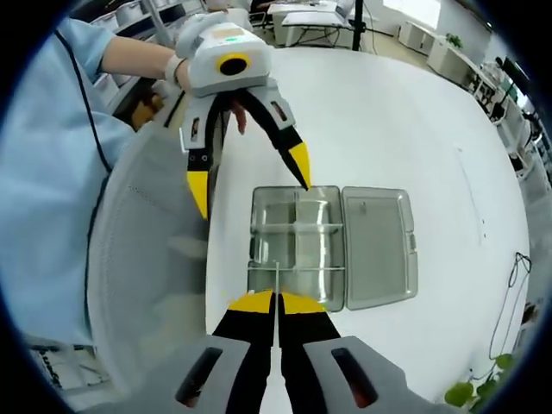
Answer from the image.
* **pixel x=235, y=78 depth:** 0.129 m
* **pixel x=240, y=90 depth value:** 0.163 m
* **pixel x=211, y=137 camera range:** 0.164 m
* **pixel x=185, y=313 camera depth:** 0.240 m
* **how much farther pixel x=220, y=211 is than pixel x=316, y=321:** 0.216 m
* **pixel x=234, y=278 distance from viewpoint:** 0.250 m
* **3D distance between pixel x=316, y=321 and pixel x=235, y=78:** 0.186 m
